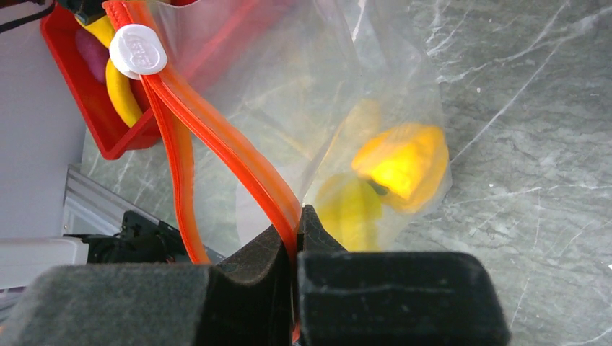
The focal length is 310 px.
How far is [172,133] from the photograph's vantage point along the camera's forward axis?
0.116m

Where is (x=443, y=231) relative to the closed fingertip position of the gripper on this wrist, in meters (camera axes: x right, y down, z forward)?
(0.164, 0.054, 0.225)

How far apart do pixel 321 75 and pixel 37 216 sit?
66.6cm

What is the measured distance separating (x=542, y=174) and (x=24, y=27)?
0.791 meters

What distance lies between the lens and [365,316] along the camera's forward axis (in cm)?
3.0

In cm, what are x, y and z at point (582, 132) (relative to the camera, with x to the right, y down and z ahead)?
(27.5, -4.0, 31.5)

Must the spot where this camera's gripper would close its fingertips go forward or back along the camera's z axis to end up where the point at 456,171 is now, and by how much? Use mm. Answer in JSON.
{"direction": "forward", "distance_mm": 215}

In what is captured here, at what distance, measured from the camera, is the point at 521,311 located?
0.348m

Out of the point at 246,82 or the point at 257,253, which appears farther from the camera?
the point at 246,82

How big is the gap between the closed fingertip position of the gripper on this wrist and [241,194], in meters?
0.355

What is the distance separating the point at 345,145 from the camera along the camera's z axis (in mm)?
383

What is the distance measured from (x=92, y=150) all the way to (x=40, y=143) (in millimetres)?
85

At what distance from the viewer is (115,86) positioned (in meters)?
0.529

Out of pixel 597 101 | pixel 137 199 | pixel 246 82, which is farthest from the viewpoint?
pixel 137 199

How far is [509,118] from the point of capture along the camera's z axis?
339mm

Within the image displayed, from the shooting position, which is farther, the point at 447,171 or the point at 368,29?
the point at 368,29

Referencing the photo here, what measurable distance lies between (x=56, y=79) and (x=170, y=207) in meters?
0.336

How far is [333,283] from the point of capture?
0.033 meters

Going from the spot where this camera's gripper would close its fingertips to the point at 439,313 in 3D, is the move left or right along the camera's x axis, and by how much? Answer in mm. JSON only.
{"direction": "right", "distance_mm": 18}

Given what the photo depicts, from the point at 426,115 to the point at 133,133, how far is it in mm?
412

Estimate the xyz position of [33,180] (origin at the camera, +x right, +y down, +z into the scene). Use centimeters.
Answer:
(-55.2, 1.8, 61.4)

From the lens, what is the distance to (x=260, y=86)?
1.421 feet

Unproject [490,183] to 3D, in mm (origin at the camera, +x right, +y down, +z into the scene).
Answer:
(202, 13, 351)

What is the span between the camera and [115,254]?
0.456m

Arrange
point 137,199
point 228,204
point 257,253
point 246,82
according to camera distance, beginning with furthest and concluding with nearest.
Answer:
1. point 137,199
2. point 228,204
3. point 246,82
4. point 257,253

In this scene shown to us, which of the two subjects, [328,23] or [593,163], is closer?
[593,163]

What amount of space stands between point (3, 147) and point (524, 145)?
810 mm
